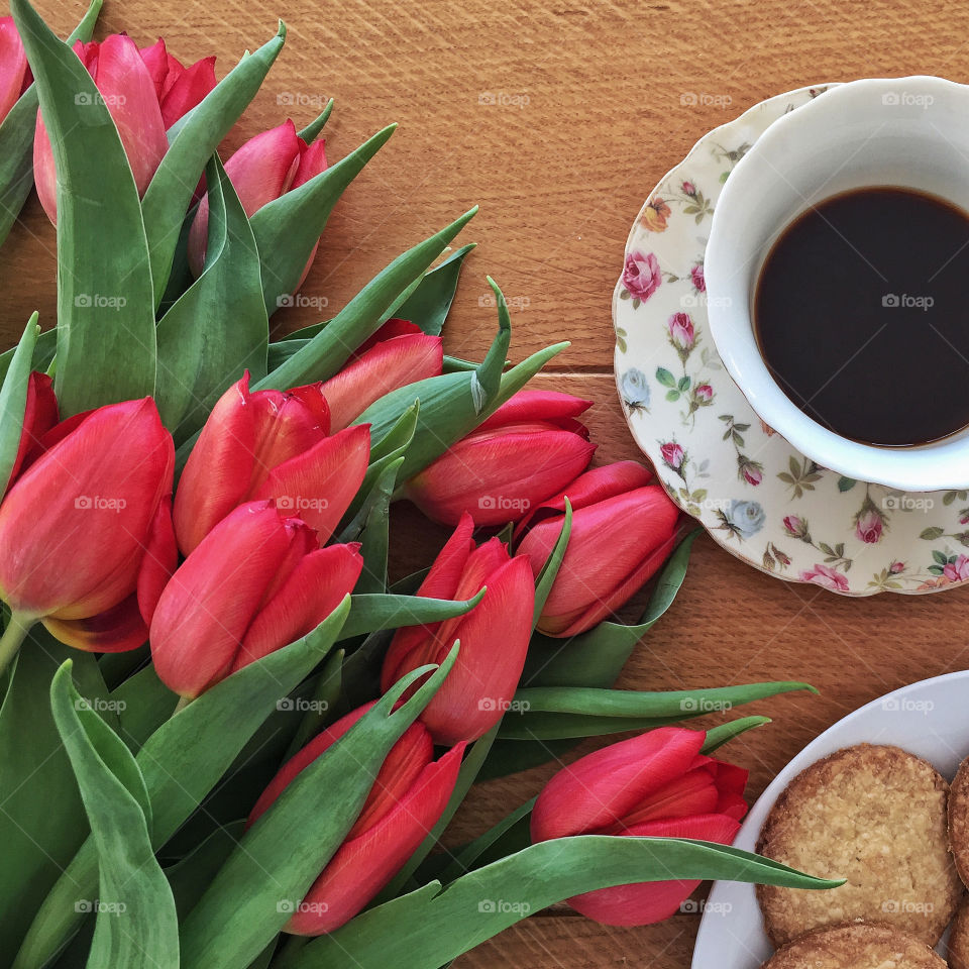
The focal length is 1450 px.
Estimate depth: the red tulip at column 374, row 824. 36.4 cm
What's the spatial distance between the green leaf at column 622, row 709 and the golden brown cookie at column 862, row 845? 9.1 cm
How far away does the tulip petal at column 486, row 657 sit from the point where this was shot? 37.7 cm
